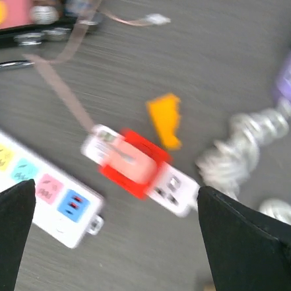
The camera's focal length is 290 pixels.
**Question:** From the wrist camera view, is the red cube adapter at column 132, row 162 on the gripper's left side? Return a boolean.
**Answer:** false

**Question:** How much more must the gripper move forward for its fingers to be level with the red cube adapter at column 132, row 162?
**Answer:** approx. 8.5 centimeters

